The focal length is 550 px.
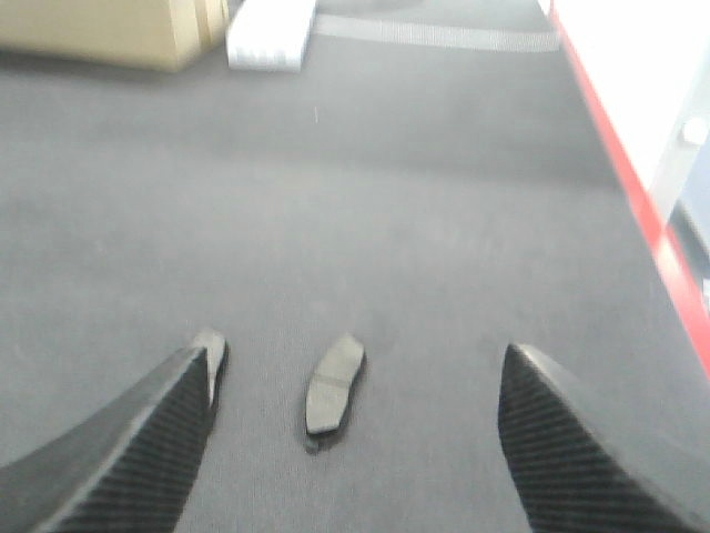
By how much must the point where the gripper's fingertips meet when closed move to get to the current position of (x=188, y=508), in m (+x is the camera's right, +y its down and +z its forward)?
(-0.111, 0.144, 0.252)

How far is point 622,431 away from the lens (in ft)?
0.275

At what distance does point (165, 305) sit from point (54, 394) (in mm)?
120

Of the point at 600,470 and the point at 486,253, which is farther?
the point at 486,253

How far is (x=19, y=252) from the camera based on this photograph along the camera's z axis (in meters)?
0.582

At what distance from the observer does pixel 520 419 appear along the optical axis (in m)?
0.108

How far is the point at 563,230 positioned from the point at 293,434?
411 millimetres

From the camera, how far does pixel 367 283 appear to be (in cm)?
56.3

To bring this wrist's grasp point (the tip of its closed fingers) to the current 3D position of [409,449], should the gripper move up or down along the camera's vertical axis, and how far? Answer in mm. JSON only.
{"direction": "down", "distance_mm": 120}

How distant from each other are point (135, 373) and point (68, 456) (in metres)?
0.418

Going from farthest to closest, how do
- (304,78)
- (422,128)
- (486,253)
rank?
(304,78) → (422,128) → (486,253)

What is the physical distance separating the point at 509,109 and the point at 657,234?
0.376 m

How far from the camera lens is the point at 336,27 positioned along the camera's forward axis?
1284 mm

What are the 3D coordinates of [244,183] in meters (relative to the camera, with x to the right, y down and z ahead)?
(-0.142, -0.084, 0.714)

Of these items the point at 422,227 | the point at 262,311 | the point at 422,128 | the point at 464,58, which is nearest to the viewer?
the point at 262,311

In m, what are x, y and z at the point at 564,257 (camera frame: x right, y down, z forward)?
(0.234, 0.009, 0.613)

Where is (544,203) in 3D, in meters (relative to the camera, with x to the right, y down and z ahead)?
(0.242, -0.057, 0.702)

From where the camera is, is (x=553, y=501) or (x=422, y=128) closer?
(x=553, y=501)

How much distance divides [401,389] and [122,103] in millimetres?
697

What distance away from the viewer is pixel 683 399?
46.0 centimetres

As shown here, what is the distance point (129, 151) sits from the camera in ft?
2.520

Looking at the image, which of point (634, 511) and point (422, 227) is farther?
point (422, 227)

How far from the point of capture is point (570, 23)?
1.341 m

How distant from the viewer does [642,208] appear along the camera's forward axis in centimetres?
70.1

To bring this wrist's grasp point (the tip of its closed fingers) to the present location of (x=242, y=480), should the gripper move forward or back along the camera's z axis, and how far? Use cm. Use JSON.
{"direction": "forward", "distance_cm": 26.9}

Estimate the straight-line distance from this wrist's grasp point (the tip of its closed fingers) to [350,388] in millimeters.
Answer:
334

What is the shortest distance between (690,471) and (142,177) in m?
0.727
